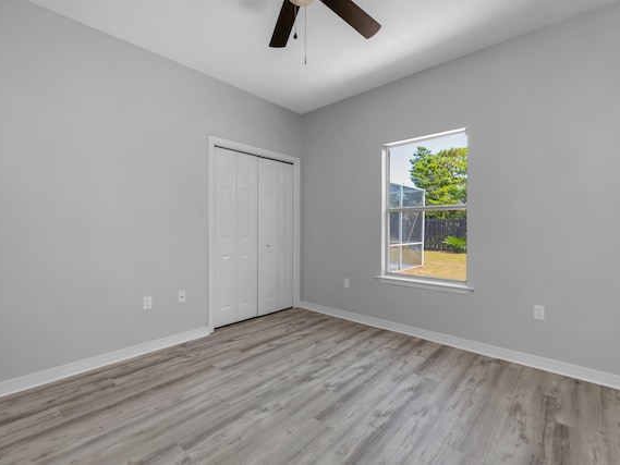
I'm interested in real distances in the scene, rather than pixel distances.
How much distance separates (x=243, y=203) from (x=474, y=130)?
2.63 metres

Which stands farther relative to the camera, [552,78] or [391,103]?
[391,103]

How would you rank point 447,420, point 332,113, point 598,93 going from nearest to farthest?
point 447,420
point 598,93
point 332,113

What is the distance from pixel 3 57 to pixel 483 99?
376 cm

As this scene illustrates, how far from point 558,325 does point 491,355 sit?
1.96 feet

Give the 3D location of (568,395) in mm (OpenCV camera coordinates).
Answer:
(1792, 1132, 1905)

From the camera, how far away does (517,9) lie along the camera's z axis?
208 centimetres

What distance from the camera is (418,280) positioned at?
3.11m

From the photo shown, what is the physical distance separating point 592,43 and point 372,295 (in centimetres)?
293

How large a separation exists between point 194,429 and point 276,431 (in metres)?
0.48

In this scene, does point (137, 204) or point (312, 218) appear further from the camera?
point (312, 218)

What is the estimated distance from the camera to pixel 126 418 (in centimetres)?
184

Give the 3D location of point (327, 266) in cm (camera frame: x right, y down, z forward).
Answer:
(25, 46, 393)

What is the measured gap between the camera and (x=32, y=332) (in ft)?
7.36

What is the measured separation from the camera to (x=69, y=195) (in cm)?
241

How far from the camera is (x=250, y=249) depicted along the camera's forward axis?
372cm

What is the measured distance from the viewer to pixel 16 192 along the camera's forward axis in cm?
220

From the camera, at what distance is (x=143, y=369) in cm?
248

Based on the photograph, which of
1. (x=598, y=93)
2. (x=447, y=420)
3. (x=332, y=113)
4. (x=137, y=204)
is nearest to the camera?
(x=447, y=420)

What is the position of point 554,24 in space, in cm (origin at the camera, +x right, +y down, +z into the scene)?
(197, -168, 223)

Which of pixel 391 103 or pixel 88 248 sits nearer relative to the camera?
pixel 88 248

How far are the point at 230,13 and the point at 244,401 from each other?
2851mm

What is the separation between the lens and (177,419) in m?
1.81
